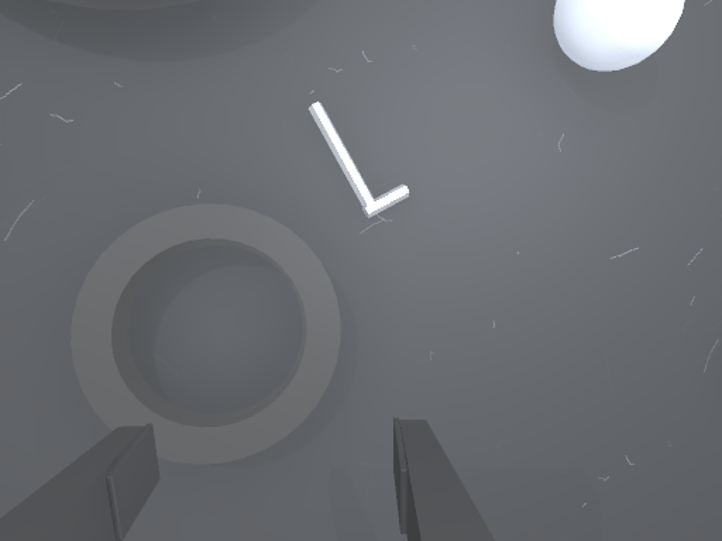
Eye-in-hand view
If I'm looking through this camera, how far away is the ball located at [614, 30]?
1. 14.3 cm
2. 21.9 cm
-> 2.
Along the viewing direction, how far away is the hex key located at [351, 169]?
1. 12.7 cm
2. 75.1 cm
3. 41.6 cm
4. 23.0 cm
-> 4.
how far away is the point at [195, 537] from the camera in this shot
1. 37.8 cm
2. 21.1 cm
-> 2.
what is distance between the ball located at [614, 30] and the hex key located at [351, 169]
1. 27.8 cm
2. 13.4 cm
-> 2.
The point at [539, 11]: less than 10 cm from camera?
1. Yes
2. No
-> 2.
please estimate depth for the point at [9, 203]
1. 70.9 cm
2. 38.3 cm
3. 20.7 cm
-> 3.
